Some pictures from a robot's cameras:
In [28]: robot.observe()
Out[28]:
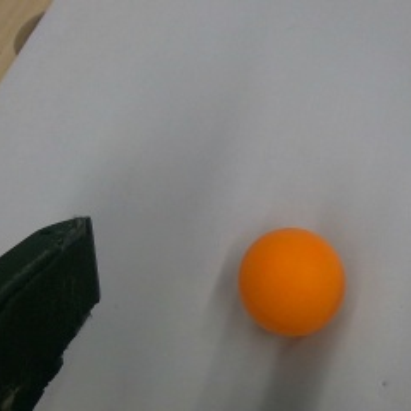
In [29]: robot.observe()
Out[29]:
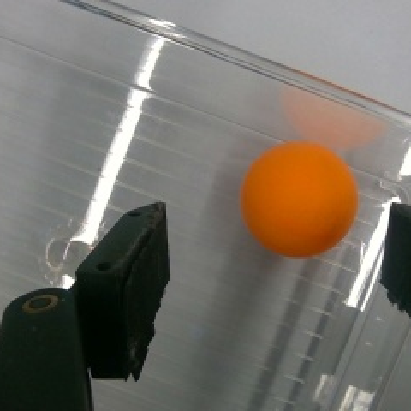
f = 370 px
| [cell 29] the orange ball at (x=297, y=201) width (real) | 0.040 meters |
